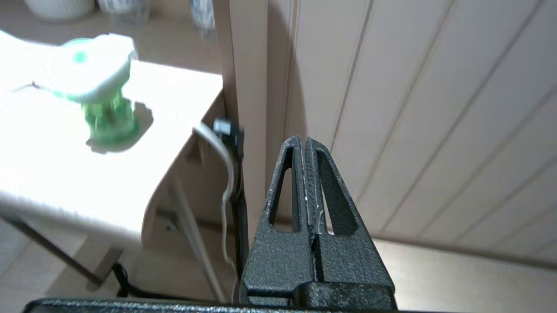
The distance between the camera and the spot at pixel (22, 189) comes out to 24.4 cm.
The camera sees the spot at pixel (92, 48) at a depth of 24.2 cm.
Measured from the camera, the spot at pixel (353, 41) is 48.2 cm away.
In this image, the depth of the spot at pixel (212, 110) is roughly 33.2 cm.
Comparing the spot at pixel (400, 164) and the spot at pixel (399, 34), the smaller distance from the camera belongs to the spot at pixel (399, 34).
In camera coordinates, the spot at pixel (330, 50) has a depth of 50.2 cm.
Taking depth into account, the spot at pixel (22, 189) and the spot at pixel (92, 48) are 13.9 cm apart.
